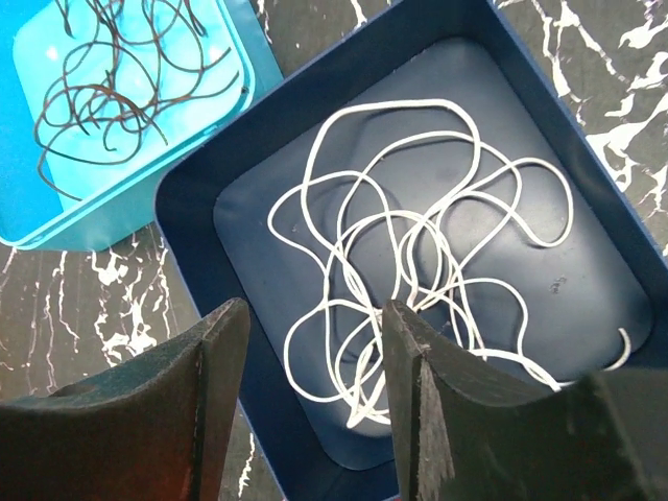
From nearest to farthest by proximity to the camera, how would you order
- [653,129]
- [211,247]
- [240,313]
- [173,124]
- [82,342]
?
[240,313] → [653,129] → [211,247] → [173,124] → [82,342]

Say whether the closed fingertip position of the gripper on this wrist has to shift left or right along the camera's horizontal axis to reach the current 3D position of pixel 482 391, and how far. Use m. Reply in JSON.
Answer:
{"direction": "right", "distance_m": 0.031}

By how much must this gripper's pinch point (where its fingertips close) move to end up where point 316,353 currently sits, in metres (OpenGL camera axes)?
(-0.003, -0.039, -0.107)

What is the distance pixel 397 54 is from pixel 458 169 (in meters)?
0.067

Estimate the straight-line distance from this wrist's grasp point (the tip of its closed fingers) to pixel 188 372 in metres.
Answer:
0.065

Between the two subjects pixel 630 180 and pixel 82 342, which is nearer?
pixel 630 180

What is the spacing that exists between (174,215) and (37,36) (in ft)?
0.696

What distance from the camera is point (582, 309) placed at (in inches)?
8.46

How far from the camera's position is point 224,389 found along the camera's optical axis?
0.116 meters

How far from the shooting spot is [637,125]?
21.2 centimetres

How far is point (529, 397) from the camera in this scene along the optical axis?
0.219 ft

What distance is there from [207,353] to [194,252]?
0.151 metres

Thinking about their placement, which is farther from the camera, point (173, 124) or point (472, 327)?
point (173, 124)

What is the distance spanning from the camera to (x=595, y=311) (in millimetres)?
213

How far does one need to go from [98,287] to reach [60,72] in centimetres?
15.7

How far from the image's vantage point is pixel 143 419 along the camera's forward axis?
6.7 cm

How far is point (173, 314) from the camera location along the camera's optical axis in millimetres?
291

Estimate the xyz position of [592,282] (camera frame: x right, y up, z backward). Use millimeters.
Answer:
(123, -15, -214)

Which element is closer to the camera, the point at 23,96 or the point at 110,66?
the point at 110,66

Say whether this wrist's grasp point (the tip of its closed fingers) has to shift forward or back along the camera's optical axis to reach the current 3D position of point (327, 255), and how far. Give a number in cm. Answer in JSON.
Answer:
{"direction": "forward", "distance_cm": 10.7}

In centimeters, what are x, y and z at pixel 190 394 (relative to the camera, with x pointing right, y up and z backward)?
(-2.8, -2.8, -8.8)

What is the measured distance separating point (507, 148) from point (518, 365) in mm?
109

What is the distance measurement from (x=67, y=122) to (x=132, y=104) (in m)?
0.070

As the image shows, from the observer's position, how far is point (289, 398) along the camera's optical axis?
0.825 feet

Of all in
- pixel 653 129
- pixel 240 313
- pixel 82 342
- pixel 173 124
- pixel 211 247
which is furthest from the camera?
pixel 82 342

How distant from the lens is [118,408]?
0.060 meters

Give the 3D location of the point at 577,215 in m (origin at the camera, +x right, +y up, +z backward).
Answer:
(0.118, 0.017, -0.217)
